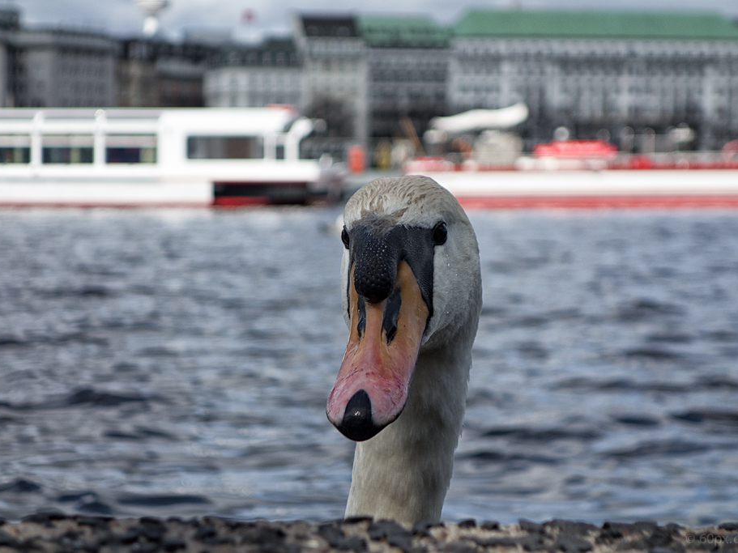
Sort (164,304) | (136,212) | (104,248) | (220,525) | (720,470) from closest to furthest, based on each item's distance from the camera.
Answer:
1. (220,525)
2. (720,470)
3. (164,304)
4. (104,248)
5. (136,212)

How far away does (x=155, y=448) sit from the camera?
6370 mm

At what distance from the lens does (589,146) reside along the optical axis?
42.5m

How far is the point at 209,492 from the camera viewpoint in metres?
5.47

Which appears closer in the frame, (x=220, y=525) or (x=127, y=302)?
(x=220, y=525)

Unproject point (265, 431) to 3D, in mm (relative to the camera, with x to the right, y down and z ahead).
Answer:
(-677, 1010, 6785)

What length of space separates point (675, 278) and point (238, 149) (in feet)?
82.6

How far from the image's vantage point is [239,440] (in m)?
6.53

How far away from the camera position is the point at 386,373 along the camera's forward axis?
2479 mm

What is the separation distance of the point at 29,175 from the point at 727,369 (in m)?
32.9

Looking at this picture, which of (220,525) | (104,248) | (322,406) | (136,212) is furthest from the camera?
(136,212)

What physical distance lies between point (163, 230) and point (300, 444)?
20945mm

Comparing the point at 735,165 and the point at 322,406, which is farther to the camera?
the point at 735,165

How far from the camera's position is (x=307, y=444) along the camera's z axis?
6.50 m

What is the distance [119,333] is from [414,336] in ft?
27.9

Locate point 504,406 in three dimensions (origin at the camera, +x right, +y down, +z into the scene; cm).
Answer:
(98, 94, 754)

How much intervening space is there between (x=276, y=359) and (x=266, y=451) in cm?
300

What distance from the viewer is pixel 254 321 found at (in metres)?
11.5

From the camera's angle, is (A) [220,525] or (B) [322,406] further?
(B) [322,406]

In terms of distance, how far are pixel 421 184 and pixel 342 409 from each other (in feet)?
2.70

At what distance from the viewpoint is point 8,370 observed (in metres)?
8.60

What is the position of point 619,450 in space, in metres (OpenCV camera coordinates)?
(1.55, 1.08, 6.46)

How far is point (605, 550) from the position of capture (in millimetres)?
2464
